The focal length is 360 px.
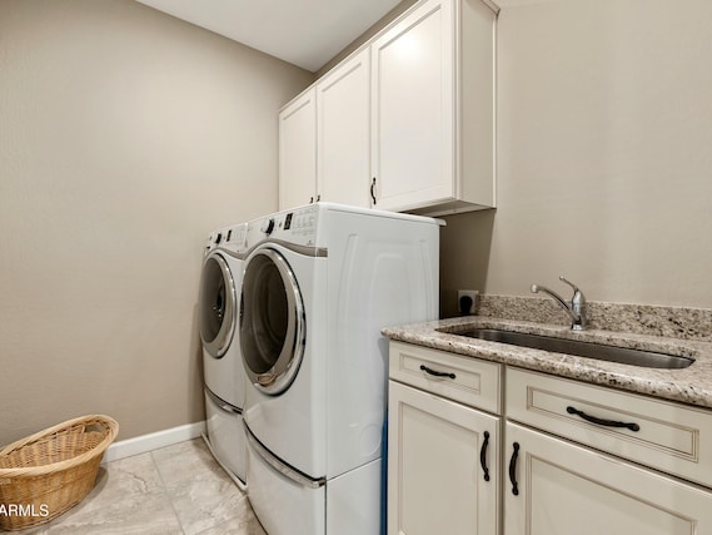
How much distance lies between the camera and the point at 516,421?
96 cm

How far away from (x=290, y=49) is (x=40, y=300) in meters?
2.22

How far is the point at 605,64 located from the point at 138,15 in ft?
8.20

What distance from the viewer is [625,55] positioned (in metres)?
1.33

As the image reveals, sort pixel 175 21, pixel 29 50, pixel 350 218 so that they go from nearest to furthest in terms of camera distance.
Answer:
pixel 350 218 → pixel 29 50 → pixel 175 21

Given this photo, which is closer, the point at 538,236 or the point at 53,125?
the point at 538,236

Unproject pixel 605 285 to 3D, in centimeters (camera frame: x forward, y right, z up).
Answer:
(138, 96, -7)

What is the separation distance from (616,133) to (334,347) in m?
1.32

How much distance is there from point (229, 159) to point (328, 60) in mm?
1087

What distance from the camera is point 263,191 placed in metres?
2.65

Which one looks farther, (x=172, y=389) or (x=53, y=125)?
(x=172, y=389)

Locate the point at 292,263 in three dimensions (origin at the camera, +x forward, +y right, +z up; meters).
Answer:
(1.30, -0.23, 0.01)

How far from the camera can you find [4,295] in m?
1.82

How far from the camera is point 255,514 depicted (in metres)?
1.58

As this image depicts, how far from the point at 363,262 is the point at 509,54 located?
1226mm

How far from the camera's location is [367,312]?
4.52 ft

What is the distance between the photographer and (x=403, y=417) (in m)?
1.28

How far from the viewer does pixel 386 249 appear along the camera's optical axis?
1.45 m

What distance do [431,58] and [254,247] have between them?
1.14 m

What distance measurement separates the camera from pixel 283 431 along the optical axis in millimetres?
1331

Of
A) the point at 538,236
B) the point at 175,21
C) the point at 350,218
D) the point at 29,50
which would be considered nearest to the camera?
the point at 350,218

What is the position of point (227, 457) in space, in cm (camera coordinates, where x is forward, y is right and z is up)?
(191, -68, -100)
